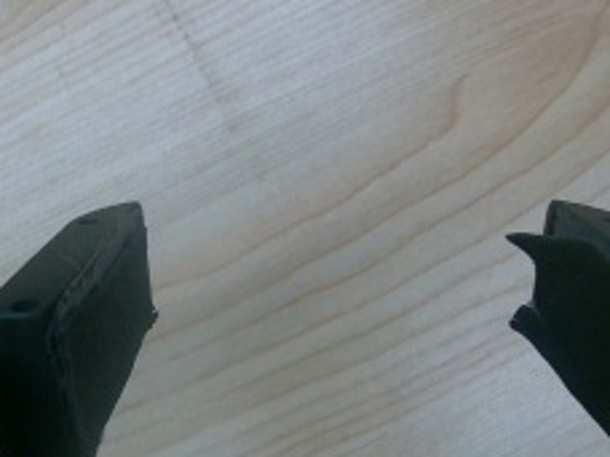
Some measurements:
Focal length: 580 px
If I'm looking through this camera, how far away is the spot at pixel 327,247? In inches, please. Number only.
7.0
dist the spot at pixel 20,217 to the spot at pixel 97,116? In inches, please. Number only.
1.6
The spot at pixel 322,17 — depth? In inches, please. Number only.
7.5
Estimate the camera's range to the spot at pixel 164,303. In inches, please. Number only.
6.9
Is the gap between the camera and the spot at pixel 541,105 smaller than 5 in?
Nope.
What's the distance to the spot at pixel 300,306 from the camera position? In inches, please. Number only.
6.9
